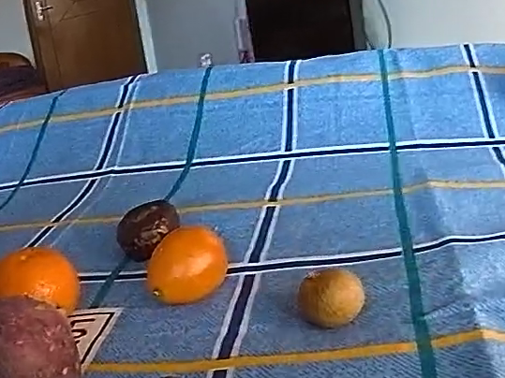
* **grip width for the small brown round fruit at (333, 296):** 2.8 cm
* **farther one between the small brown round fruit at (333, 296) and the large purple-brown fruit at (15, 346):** The small brown round fruit
